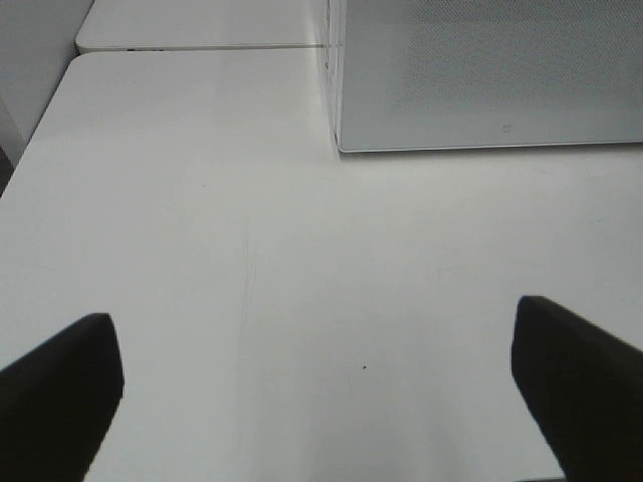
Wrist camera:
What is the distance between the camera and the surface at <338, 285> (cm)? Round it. 44 cm
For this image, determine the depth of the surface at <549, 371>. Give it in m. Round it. 0.11 m
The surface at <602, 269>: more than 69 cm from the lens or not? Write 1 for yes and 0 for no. 0
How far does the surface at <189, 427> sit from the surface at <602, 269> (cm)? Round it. 37 cm
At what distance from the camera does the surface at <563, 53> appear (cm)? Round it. 46 cm
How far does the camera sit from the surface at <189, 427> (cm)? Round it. 36 cm
